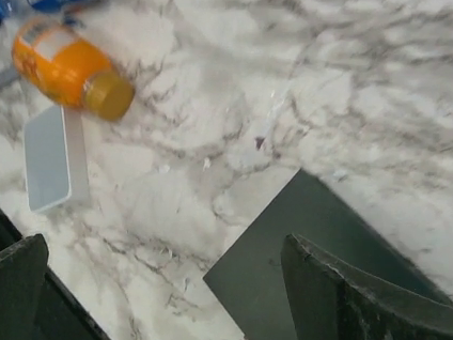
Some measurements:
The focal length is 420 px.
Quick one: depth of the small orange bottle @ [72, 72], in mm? 358
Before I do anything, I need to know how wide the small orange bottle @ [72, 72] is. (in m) 0.062
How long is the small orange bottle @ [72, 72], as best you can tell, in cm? 12.4
